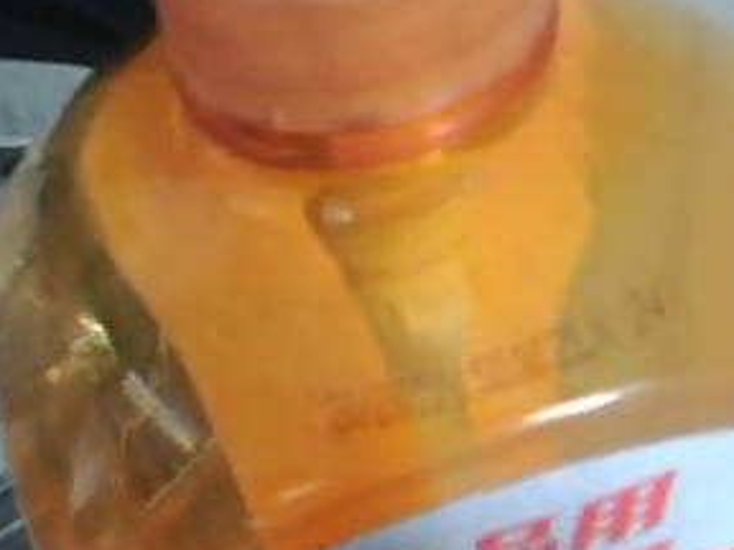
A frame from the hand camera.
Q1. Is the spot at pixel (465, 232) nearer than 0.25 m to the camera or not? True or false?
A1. true

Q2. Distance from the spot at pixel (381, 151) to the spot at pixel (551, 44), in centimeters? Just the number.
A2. 1.9

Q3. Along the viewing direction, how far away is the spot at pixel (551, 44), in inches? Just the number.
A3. 4.4

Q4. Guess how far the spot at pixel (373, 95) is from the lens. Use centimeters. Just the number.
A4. 10.2

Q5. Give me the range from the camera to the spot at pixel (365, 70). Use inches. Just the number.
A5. 4.0

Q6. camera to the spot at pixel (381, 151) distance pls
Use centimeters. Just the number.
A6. 10.5

